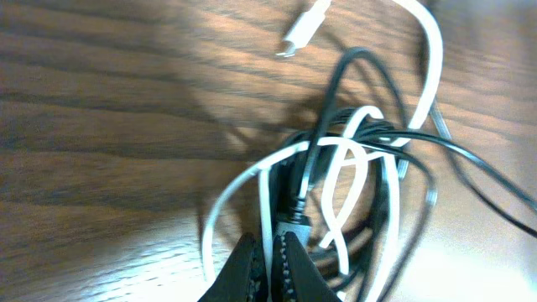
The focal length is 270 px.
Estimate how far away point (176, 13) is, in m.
0.10
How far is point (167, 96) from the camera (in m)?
0.10
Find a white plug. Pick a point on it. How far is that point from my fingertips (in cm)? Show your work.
Where the fingertips would meet: at (268, 247), depth ≈ 9.5 cm
White plug: at (308, 22), depth ≈ 13.8 cm
Ahead = object depth − fingertip depth = 13.8 − 9.5 = 4.3 cm
Right of the fingertips ≈ 2.0 cm
Down from the fingertips ≈ -9.9 cm
Total distance = √(ahead² + right² + down²) = √(4.3² + 2.0² + (-9.9)²) = 11.0 cm
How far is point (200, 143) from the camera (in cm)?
11.1
